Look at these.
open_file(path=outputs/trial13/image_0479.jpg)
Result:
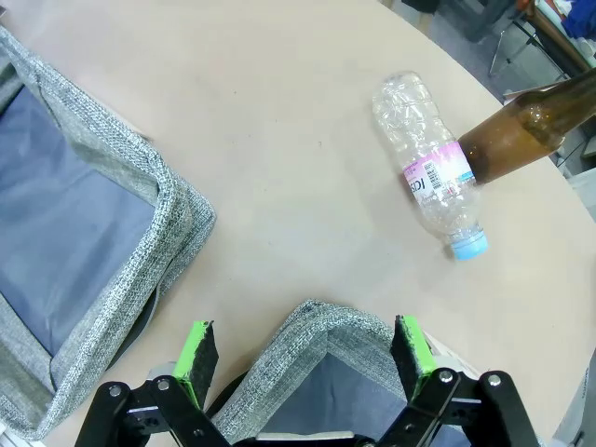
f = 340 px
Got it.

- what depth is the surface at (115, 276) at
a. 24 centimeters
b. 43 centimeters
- a
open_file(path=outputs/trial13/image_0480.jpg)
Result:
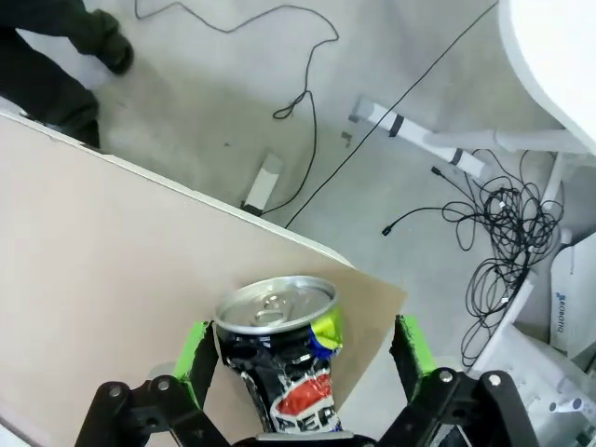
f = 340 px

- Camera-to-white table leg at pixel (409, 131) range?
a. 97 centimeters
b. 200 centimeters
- a
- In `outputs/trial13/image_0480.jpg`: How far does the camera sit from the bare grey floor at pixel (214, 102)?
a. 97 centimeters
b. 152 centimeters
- a
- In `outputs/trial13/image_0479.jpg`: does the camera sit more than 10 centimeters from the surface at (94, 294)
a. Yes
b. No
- a
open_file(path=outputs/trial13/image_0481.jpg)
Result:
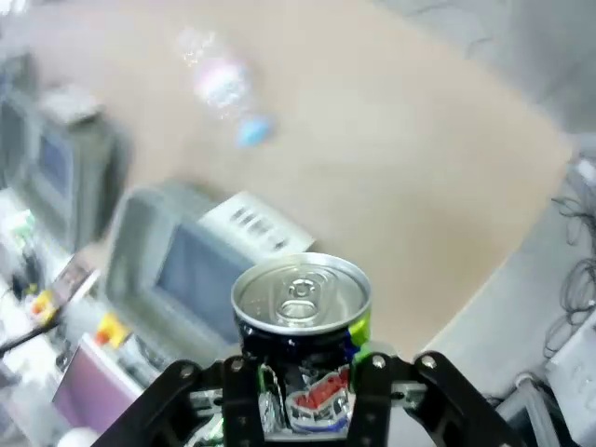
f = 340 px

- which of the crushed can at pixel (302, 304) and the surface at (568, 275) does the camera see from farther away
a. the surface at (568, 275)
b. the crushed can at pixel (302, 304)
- a
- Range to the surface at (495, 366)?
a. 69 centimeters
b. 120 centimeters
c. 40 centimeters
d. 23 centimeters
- b
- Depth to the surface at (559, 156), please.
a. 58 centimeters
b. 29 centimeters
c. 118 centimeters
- b
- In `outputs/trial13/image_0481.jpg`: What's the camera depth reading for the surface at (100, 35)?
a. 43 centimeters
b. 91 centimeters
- a
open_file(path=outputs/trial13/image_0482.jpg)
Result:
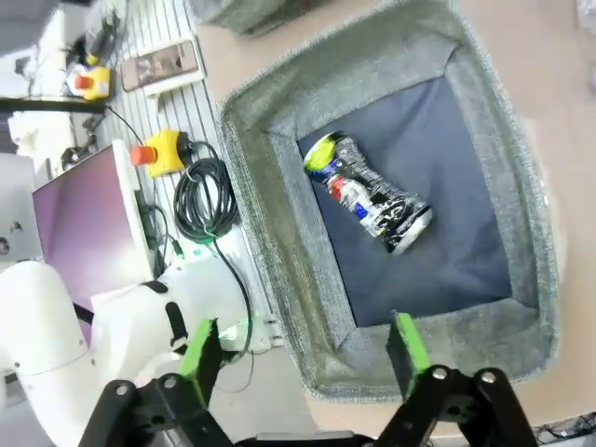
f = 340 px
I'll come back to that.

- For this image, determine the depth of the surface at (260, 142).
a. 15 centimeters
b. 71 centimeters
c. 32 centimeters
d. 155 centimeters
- c
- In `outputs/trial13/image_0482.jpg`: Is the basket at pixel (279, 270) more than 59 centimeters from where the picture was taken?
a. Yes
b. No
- b
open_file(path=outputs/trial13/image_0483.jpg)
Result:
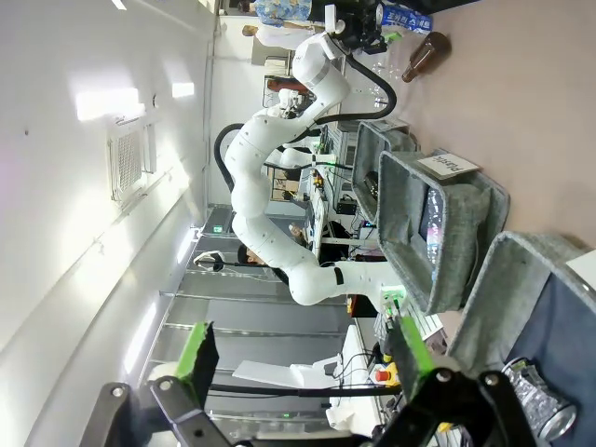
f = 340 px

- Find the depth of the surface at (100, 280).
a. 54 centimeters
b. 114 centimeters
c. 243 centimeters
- c
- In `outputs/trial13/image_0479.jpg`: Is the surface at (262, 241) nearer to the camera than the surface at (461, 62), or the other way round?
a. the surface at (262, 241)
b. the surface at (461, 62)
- a
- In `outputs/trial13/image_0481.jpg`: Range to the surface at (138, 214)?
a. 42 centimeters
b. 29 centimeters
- a
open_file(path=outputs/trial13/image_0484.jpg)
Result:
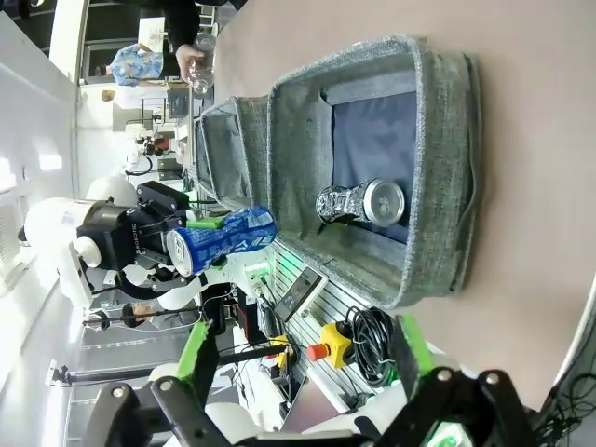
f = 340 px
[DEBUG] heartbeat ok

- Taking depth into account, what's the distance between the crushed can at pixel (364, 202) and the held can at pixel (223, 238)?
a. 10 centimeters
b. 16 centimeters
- b
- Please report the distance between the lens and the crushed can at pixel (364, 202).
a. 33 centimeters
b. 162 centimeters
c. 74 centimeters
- a
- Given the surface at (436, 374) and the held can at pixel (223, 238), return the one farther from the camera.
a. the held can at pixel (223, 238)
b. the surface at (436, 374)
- a
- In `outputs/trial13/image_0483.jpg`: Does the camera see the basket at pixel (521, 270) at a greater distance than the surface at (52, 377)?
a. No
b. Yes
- a
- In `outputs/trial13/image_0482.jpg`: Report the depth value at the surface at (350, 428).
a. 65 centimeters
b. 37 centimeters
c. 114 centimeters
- b
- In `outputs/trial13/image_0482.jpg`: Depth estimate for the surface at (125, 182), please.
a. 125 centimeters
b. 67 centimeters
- b
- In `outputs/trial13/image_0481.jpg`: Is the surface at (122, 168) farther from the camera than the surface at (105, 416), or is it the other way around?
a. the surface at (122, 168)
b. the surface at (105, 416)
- b
